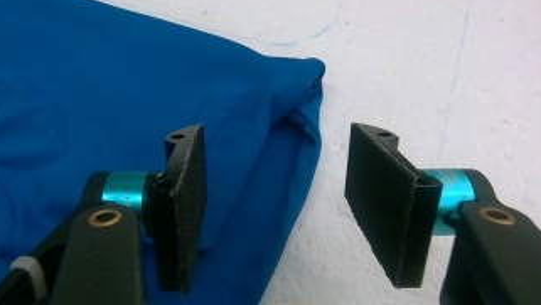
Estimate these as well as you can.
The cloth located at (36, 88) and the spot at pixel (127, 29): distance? About 6.0 centimeters
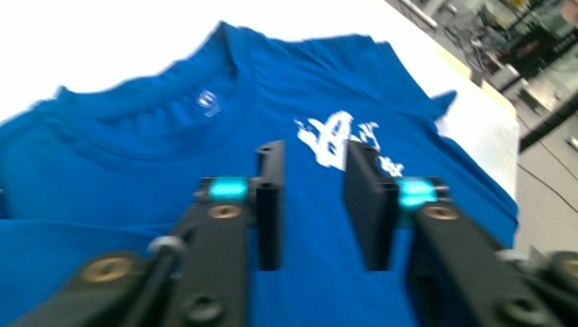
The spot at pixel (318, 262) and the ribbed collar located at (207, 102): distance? About 12.1 centimeters
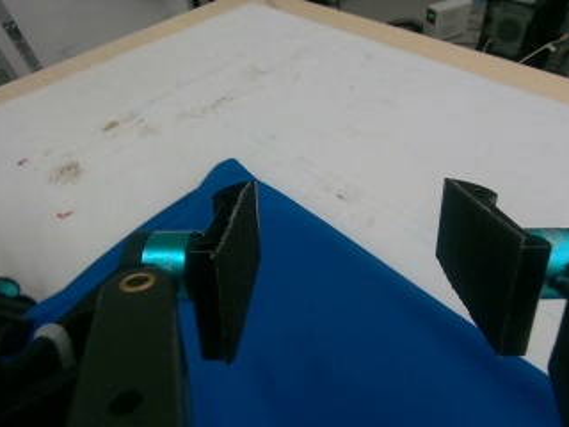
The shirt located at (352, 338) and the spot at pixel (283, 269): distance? About 5.9 centimeters
